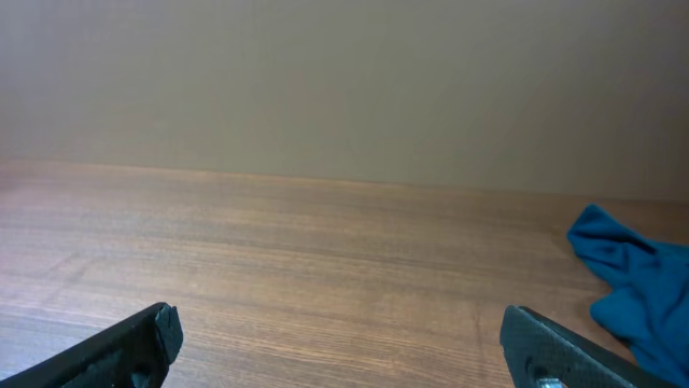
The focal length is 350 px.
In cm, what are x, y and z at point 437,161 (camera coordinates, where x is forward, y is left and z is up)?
(59.8, -16.5, 5.4)

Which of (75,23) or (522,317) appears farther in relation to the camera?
(75,23)

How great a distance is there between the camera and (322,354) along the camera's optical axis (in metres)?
0.305

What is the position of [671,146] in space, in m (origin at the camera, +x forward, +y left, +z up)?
(0.529, -0.504, 0.071)

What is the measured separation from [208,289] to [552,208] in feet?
1.681

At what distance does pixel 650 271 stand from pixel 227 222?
50.6 cm

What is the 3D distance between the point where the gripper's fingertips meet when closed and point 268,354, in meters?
0.244

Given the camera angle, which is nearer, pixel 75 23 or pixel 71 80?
pixel 75 23

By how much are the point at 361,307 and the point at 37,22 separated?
2.371 ft

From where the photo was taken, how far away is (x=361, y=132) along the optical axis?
596 millimetres

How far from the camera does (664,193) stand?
0.562 meters

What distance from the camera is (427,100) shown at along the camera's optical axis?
21.86 inches

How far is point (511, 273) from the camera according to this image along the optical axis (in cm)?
40.5

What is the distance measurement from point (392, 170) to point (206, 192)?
324 millimetres

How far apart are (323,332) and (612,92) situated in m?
0.531

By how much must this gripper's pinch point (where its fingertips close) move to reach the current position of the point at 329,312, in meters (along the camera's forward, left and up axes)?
(0.255, 0.011, -0.084)

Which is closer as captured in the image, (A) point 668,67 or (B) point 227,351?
(B) point 227,351

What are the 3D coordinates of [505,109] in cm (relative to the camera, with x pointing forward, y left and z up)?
(54.2, -25.6, 13.0)

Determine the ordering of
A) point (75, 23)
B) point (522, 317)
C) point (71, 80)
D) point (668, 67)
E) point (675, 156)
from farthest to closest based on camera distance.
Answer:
point (71, 80)
point (75, 23)
point (675, 156)
point (668, 67)
point (522, 317)

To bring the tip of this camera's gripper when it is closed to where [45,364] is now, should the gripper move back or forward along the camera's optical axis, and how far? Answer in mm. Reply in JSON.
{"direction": "back", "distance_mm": 35}

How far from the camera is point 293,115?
1.973ft

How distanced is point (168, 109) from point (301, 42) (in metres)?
0.280

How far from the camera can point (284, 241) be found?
0.461m

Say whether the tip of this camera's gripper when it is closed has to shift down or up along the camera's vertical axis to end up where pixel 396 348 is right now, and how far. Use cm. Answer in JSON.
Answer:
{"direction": "down", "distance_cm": 10.4}

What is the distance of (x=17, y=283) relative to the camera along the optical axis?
0.386m

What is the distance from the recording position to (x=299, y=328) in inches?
13.04

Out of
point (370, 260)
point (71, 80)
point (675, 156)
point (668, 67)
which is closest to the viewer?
point (370, 260)
